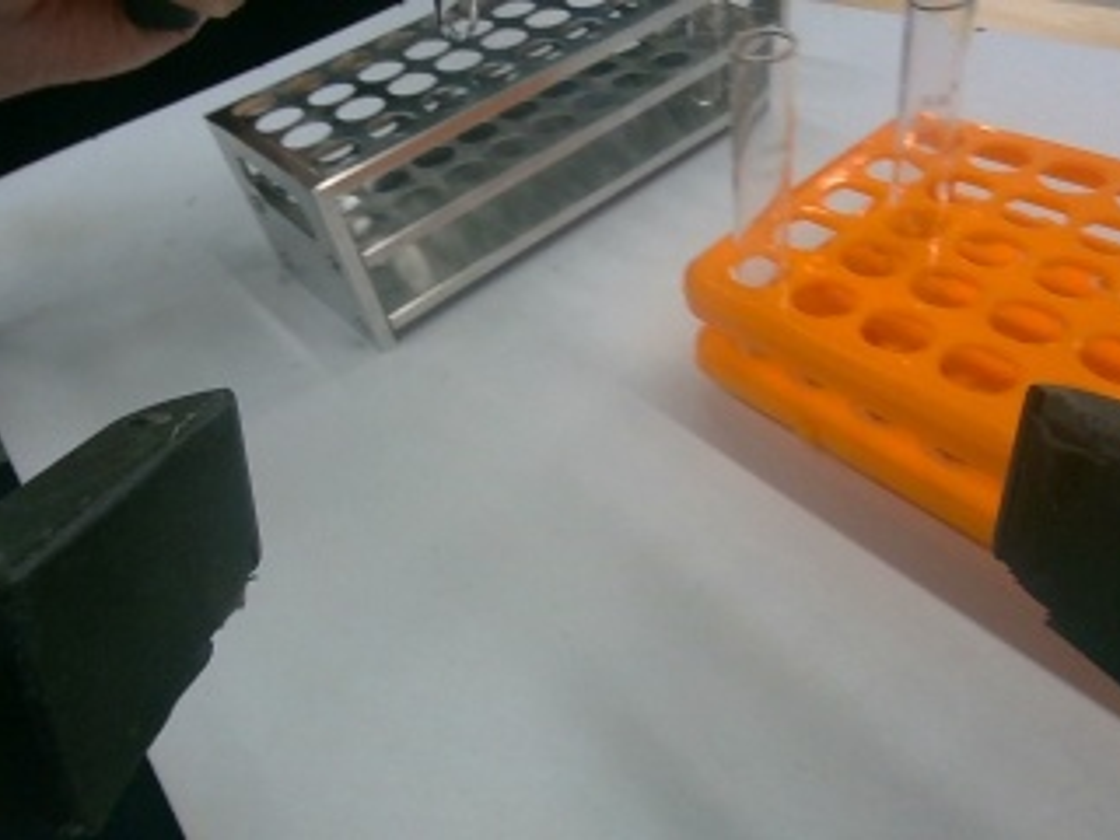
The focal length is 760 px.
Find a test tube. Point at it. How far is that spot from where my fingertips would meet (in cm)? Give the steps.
Where the fingertips would meet: at (629, 463), depth ≈ 11.2 cm
Test tube: at (764, 47), depth ≈ 17.6 cm
Forward = object depth - fingertip depth = 17.6 - 11.2 = 6.4 cm
Right of the fingertips ≈ 3.7 cm
Down from the fingertips ≈ -9.3 cm
Straight-line distance = √(forward² + right² + down²) = √(6.4² + 3.7² + (-9.3)²) = 11.9 cm
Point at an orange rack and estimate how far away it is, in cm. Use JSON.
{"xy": [1107, 274], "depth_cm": 19.7}
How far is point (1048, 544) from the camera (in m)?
0.081
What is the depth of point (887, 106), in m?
0.370
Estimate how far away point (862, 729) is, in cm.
17.7
